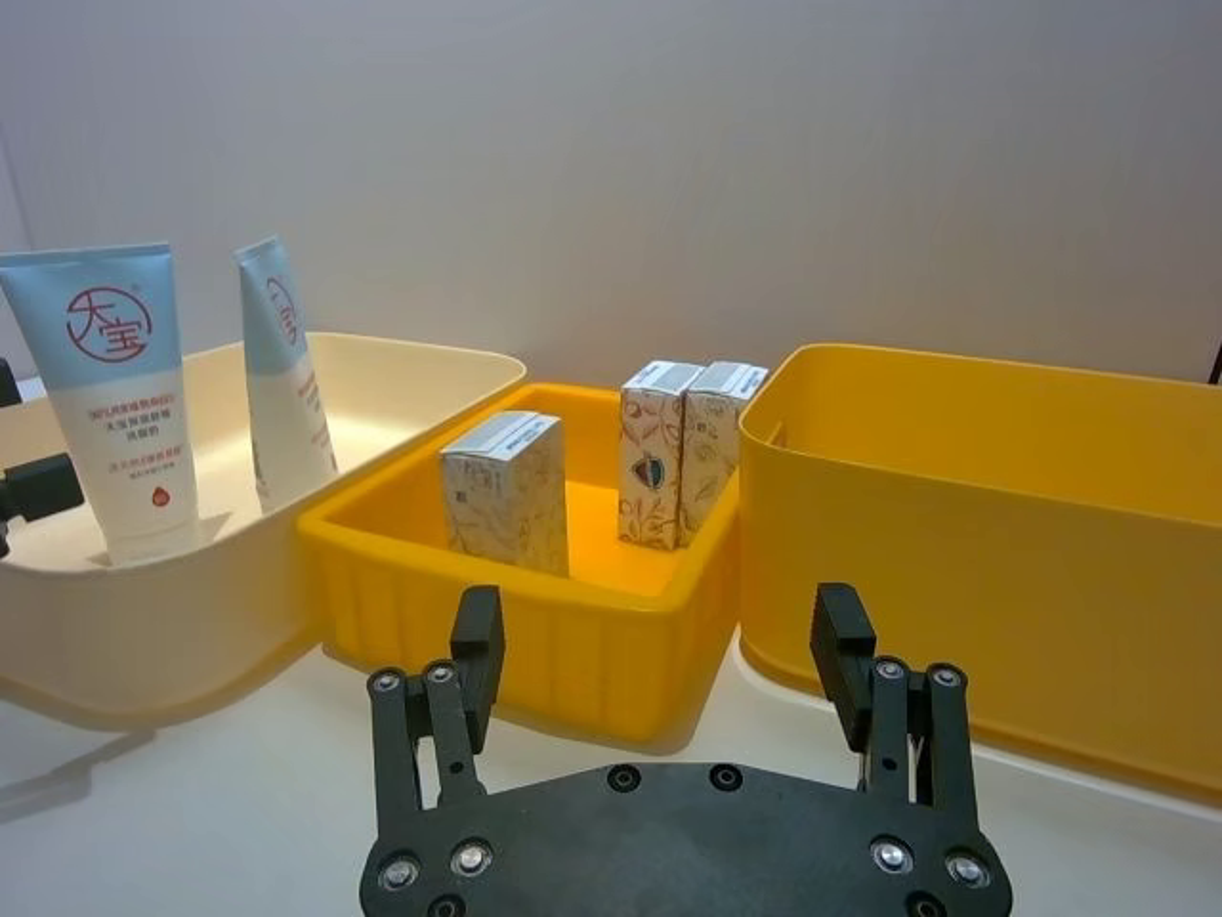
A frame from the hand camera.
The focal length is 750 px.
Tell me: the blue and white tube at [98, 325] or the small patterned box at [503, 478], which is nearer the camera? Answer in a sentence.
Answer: It looks like the small patterned box is nearer.
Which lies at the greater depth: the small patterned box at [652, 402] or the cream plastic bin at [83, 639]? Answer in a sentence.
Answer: The small patterned box is the farther one.
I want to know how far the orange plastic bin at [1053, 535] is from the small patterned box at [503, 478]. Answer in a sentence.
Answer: I'd say 21.3 centimeters.
